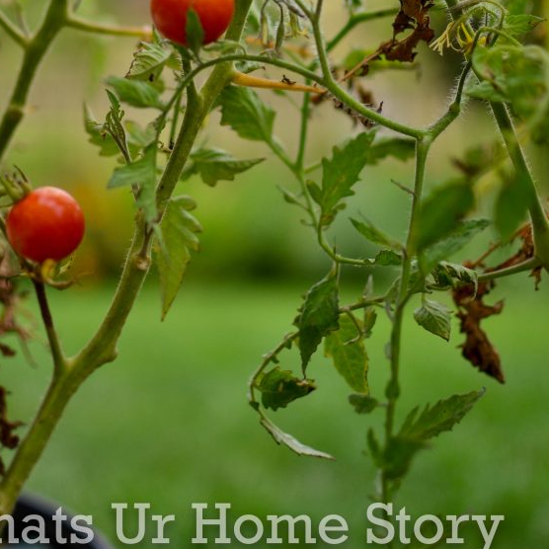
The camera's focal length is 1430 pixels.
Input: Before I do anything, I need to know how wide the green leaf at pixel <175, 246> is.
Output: About 1.5 cm.
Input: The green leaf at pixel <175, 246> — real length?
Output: About 4.3 cm.
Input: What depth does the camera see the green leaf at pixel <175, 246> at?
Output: About 49.7 cm.
